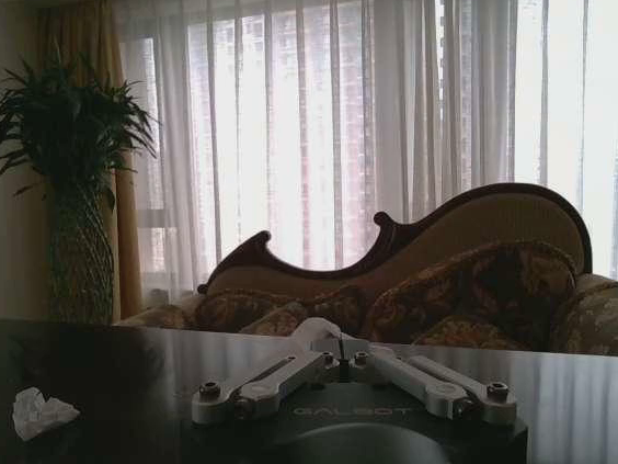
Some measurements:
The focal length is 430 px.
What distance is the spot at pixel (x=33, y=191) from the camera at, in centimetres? 272.7 cm from the camera.
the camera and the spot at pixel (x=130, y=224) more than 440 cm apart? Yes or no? no
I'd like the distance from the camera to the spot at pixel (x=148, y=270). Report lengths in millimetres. Close to 2862 mm.
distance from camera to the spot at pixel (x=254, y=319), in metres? It's 1.697 m away.
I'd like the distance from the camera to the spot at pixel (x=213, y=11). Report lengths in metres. It's 2.604 m away.
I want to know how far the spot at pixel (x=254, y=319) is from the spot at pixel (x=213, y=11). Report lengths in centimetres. Straight line: 193.2 cm.
